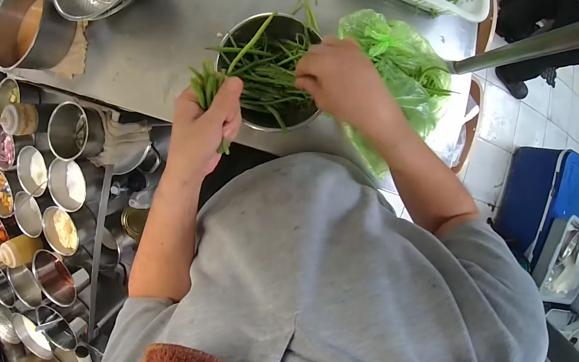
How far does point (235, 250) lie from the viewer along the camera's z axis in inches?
11.36

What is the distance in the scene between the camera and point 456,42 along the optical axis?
17.19 inches

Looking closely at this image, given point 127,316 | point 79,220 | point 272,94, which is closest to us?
point 127,316

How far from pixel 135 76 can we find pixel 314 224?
1.363 feet

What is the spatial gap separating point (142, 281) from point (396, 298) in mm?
303

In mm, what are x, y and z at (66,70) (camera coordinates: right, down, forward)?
(-440, -218, 443)

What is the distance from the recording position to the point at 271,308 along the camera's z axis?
0.212 metres

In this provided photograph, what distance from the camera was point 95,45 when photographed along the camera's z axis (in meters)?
0.447

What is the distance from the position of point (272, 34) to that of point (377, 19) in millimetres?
171

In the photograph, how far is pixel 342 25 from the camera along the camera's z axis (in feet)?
1.330

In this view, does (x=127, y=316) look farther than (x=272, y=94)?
No

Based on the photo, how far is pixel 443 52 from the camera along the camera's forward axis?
0.442 meters

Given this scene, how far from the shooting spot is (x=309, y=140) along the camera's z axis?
466mm

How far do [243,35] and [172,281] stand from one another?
1.194 feet

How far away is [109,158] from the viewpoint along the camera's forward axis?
1.722 feet

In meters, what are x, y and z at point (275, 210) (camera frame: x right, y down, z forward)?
(-0.015, 0.031, 0.311)

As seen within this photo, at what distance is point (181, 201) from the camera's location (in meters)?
0.327

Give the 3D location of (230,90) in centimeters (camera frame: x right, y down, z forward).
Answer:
(-5.8, -9.1, 28.7)

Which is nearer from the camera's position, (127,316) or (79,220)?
(127,316)

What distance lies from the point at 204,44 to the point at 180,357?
18.39 inches

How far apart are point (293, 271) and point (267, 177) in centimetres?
16.6

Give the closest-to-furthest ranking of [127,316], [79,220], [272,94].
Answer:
[127,316], [272,94], [79,220]
